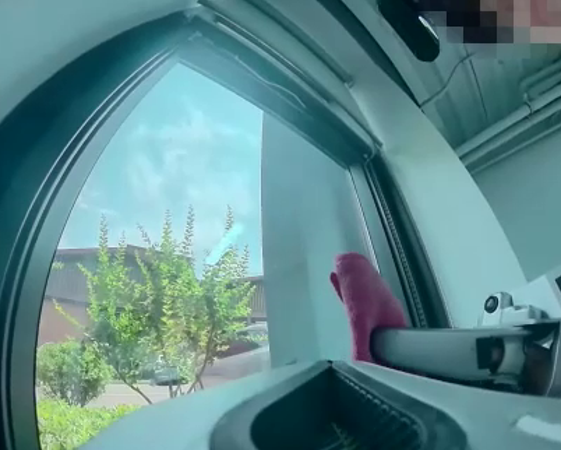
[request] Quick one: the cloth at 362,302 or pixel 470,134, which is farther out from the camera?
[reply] pixel 470,134
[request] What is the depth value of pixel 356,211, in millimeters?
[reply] about 694 mm
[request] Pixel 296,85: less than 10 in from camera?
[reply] nope
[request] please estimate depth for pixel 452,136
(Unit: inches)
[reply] about 62.9 in
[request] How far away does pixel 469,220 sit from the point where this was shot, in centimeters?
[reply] about 43.8 cm
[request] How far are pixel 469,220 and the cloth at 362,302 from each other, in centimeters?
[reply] about 56.1 cm
